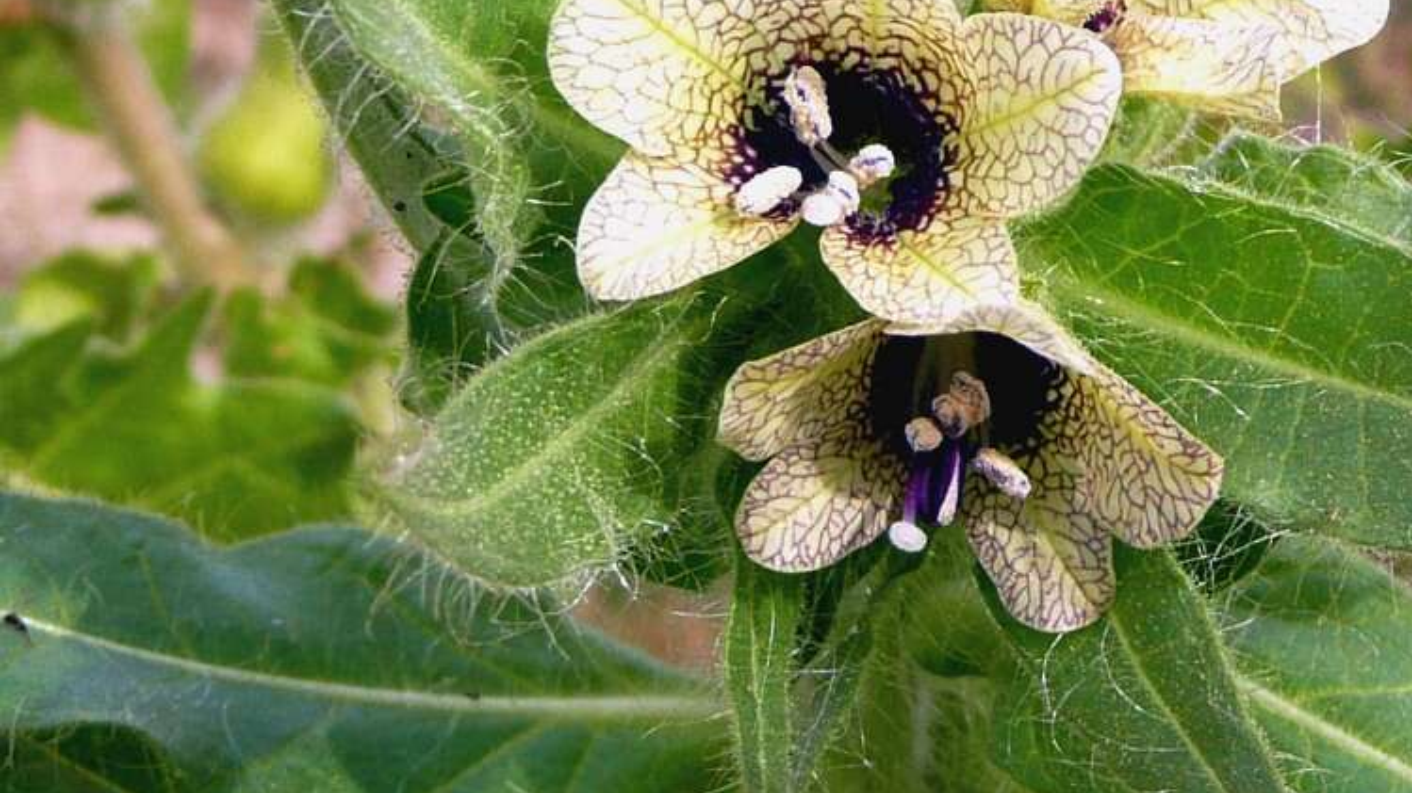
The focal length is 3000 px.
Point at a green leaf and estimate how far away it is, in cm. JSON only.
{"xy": [1382, 381], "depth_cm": 14.0}
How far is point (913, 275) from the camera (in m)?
0.14
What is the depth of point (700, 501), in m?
0.15
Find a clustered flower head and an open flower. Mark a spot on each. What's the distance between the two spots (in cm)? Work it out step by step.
Clustered flower head: at (945, 162), depth ~ 14.4 cm
Open flower: at (820, 100), depth ~ 14.2 cm
Gap across the image ~ 0.7 cm
Depth gap = 14.4 - 14.2 = 0.2 cm
Total distance = sqrt(gap across the image**2 + depth gap**2) = sqrt(0.7**2 + 0.2**2) = 0.7 cm
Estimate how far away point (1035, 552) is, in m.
0.14
